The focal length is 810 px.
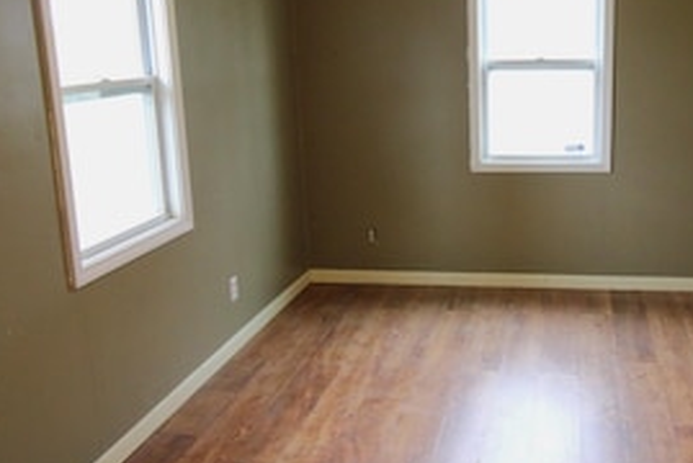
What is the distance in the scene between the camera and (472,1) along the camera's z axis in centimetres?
474

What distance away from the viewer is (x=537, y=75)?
15.7ft

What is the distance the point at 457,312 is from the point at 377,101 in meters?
1.41

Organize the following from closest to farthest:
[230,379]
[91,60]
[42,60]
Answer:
1. [42,60]
2. [91,60]
3. [230,379]

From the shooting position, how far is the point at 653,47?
4.51m

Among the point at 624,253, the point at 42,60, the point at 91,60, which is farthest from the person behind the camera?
the point at 624,253

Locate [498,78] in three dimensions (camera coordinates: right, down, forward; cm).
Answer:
(95, -94, 486)

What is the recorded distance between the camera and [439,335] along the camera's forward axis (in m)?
4.35

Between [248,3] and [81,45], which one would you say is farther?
[248,3]

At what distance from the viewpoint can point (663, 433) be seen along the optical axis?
123 inches

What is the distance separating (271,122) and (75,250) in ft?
6.66

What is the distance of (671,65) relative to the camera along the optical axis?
4.50m

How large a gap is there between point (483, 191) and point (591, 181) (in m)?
0.68

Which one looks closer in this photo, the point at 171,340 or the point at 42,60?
the point at 42,60

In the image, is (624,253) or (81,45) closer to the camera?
(81,45)

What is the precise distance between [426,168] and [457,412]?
1980mm

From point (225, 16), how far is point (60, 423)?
216 cm

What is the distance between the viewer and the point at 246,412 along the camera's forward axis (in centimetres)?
364

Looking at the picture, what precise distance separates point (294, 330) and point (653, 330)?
6.50ft

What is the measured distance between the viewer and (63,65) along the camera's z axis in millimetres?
3020

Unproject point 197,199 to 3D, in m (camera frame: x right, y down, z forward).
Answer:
(-0.66, -0.15, 3.91)

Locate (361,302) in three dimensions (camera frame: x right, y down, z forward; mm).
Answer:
(120, 432, 4990)

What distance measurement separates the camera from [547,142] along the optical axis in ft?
16.0
